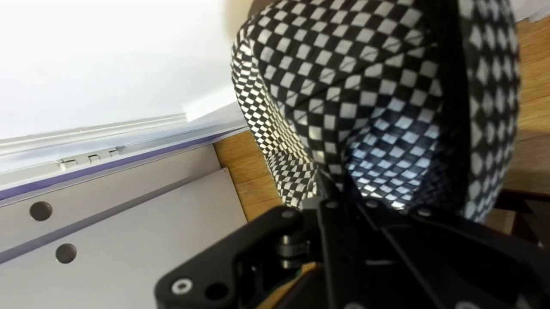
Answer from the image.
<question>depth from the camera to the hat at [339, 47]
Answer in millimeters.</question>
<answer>132mm</answer>
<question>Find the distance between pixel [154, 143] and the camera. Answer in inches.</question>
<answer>27.1in</answer>
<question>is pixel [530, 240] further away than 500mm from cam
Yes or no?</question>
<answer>yes</answer>
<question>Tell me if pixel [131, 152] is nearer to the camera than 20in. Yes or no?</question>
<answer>no</answer>
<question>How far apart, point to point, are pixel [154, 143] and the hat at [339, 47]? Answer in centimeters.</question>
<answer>63.0cm</answer>
